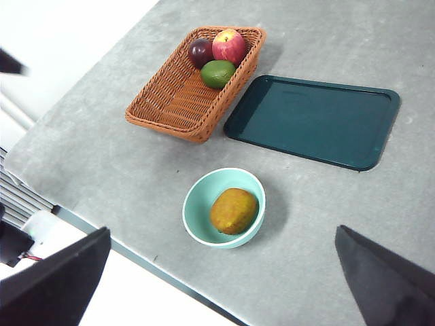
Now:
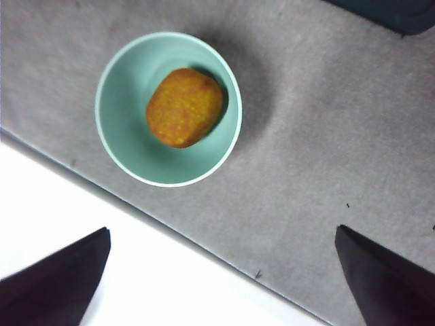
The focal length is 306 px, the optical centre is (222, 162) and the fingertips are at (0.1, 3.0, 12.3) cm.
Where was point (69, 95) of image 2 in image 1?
[163, 215]
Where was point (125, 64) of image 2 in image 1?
[201, 187]
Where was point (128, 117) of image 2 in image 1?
[198, 217]
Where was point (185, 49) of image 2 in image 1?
[235, 179]
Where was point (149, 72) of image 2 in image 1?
[214, 194]
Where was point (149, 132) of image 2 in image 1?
[210, 224]
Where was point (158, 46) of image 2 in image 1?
[220, 177]
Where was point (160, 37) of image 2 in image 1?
[222, 170]
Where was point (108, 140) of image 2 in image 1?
[187, 223]
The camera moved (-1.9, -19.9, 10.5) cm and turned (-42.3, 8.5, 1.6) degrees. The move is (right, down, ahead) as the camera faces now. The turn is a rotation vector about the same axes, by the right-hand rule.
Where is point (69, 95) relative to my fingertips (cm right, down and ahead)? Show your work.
Match in image 1: (163, 215)
Lens distortion: small
With the camera's turn undone = (163, 215) rotated by (42.3, -8.5, -1.6) degrees = (95, -34)
Shift in y = -34 - 95 = -129 px
Pixels from centre = -34 - 162 = -196 px
Depth = (focal length * move down - pixels from centre * move ahead) / shift = (306 * (-19.9) - (-196) * 10.5) / (-129) = (-6089.4 - (-2058)) / (-129) = -4031.4 / (-129) = 31.3 cm
Right of the camera = (x - centre x) * depth / focal length = (69 - 222) * 31.3 / 306 = -15.7 cm
Down from the camera = (y - centre y) * depth / focal length = (95 - 162) * 31.3 / 306 = -6.9 cm
From the fingertips = (right, down, depth) - fingertips = (-15.7, -6.9, 31.3) - (0.1, 3.0, 12.3) = (-15.8, -9.9, 19.0) cm
Between the fingers? no
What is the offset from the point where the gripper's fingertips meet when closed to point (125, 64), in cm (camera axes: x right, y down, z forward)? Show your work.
Match in image 1: (201, 187)
Lens distortion: small
With the camera's turn undone = (201, 187) rotated by (42.3, -8.5, -1.6) degrees = (137, -76)
Shift in y = -76 - 64 = -140 px
Pixels from centre = -76 - 162 = -238 px
Depth = (focal length * move down - pixels from centre * move ahead) / shift = (306 * (-19.9) - (-238) * 10.5) / (-140) = (-6089.4 - (-2499)) / (-140) = -3590.4 / (-140) = 25.6 cm
Right of the camera = (x - centre x) * depth / focal length = (125 - 222) * 25.6 / 306 = -8.1 cm
Down from the camera = (y - centre y) * depth / focal length = (64 - 162) * 25.6 / 306 = -8.2 cm
From the fingertips = (right, down, depth) - fingertips = (-8.1, -8.2, 25.6) - (0.1, 3.0, 12.3) = (-8.2, -11.2, 13.3) cm
Between the fingers? no
